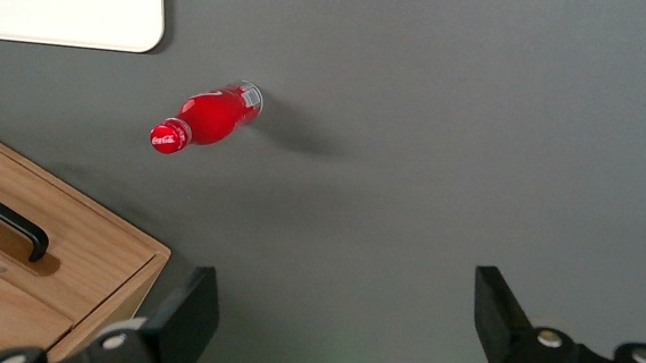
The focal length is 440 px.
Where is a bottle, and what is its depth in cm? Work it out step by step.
Position in the image: (210, 114)
Edges: (198, 94), (213, 142)
Apparent size = √((213 - 198)² + (142 - 94)²) = 50 px
Physical size ≈ 5.0 cm
Depth = focal length · physical size / apparent size = 440 · 5.0 / 50 = 44.0 cm
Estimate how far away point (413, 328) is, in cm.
60.4
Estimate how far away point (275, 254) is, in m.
0.59
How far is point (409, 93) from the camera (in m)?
0.53
